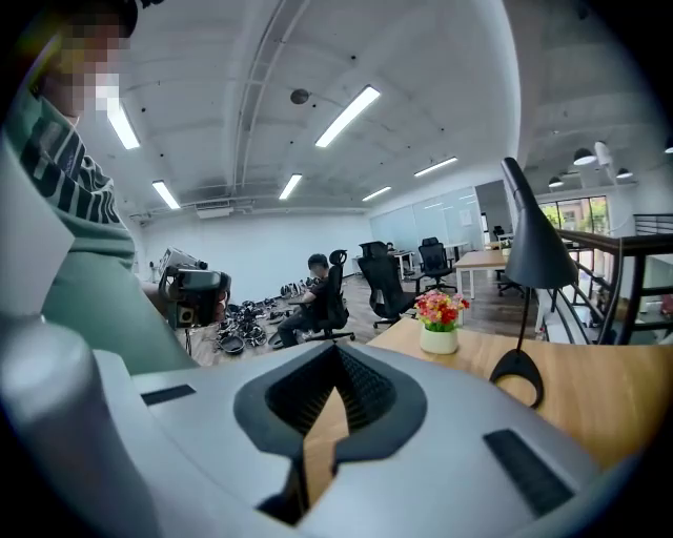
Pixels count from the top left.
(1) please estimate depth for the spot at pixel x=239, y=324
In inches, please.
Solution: The depth is 115.2 in.
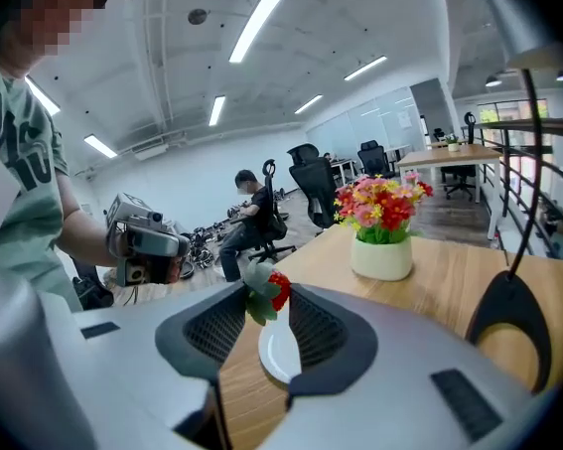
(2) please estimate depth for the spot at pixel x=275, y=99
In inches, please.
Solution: The depth is 170.4 in.
